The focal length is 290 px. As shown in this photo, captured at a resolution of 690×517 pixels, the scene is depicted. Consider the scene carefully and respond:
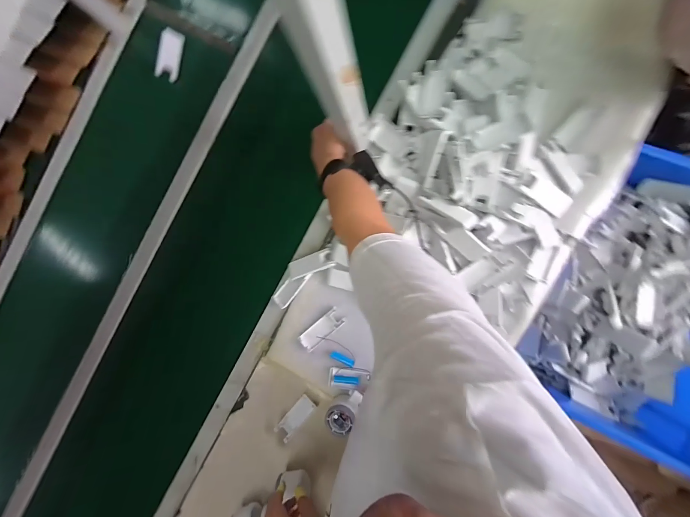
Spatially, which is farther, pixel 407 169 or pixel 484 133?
pixel 407 169

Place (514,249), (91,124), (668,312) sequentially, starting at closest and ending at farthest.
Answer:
(514,249) → (668,312) → (91,124)

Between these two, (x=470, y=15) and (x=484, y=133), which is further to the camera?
(x=470, y=15)

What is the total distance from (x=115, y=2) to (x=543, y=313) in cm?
117.7

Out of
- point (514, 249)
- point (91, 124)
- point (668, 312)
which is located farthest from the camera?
point (91, 124)

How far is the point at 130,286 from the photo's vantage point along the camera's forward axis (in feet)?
2.20

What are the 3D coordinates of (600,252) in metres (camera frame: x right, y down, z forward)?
(0.512, -0.012, 0.581)

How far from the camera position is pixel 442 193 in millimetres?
497

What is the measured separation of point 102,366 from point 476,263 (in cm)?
85.9

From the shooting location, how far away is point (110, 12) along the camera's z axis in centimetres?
64.9

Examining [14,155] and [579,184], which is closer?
[579,184]

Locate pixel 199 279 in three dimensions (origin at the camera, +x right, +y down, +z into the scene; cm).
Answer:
(-38.1, 5.5, 75.6)

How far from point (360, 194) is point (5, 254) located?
3.054ft

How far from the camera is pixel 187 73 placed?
0.66 metres

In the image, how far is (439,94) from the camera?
521 millimetres

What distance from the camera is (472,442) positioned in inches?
6.77

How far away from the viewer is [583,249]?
584mm

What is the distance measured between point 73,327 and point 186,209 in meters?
0.57

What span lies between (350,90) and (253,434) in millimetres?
661

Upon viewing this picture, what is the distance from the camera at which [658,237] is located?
1.879 ft

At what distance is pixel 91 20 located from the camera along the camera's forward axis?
0.67 m

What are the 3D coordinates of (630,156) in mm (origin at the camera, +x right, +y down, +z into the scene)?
(495, -177, 503)

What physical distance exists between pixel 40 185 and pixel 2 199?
0.11 meters
